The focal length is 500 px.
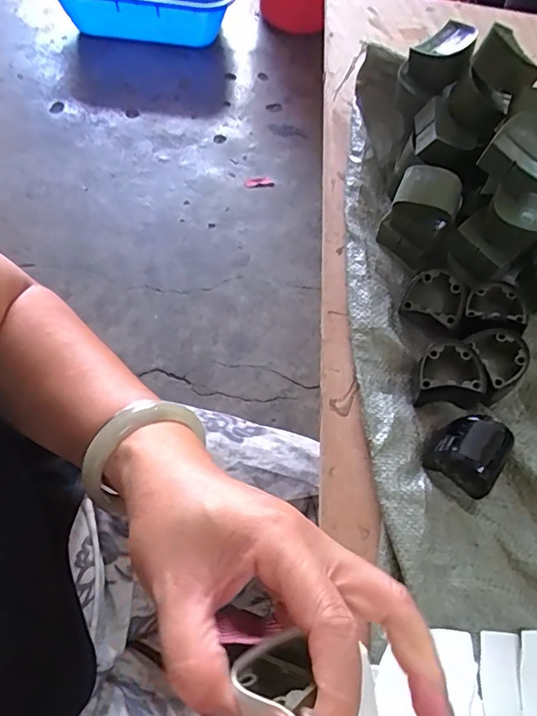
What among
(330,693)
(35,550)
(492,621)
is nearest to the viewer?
(330,693)

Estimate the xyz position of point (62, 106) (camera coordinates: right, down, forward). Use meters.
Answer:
(-0.612, -0.744, 1.610)

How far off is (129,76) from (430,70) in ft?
5.272

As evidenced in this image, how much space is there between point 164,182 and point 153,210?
10.7cm

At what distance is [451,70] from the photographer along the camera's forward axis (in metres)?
0.449

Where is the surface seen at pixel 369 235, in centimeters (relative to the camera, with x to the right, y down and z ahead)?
(8.8, -10.5, 44.6)

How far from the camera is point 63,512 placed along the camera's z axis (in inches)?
14.69

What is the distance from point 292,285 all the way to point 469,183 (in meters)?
0.892

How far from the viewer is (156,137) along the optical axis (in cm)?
157.2

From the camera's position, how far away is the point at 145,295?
4.228 feet

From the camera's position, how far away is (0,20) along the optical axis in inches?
73.66

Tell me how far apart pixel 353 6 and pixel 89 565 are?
0.711 metres

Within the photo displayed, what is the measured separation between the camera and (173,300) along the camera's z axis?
50.29 inches

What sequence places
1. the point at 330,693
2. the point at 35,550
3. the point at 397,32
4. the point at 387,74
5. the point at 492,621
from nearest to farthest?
the point at 330,693 → the point at 492,621 → the point at 35,550 → the point at 387,74 → the point at 397,32

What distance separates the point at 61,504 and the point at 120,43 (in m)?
1.870

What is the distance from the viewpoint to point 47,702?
1.030 ft

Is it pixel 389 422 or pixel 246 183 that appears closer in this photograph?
pixel 389 422

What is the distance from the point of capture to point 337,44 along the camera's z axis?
0.617 metres

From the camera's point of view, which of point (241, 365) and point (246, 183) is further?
point (246, 183)

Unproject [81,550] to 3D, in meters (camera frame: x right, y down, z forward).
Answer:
(-0.141, 0.146, 0.377)

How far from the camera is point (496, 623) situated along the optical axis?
292 mm

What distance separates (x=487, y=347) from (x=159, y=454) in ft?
0.840

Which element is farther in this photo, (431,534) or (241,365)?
(241,365)
